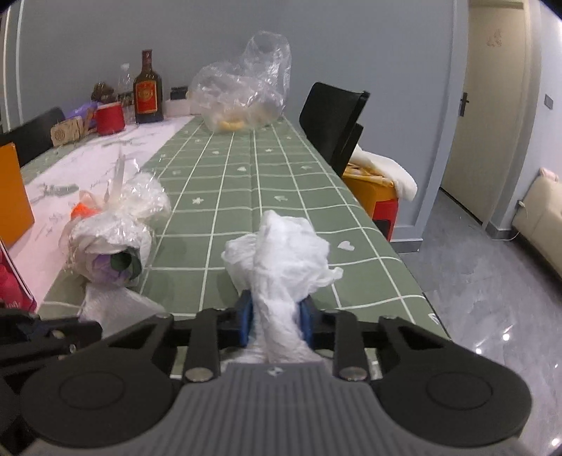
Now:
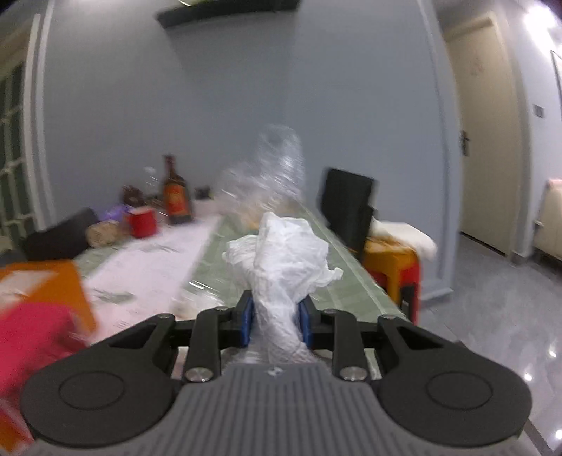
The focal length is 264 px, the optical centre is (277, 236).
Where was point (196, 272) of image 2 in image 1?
[152, 164]
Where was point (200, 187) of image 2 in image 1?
[177, 87]
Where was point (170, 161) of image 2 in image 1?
[146, 55]
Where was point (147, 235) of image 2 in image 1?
[112, 133]
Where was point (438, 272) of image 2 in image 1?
[413, 217]
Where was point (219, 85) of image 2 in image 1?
out of view
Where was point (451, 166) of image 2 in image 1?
[447, 117]
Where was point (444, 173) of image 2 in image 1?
[438, 122]
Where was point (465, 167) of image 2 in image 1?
[459, 126]
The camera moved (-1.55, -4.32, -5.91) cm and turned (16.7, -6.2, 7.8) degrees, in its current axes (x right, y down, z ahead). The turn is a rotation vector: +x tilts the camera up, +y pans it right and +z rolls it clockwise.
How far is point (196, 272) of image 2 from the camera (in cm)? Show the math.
In image 1: (152, 164)
Lens distortion: too large to triangulate
Estimated depth ≈ 49.3 cm
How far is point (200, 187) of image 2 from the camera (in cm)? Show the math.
In image 1: (177, 87)
Lens distortion: too large to triangulate
Estimated depth ≈ 101.8 cm
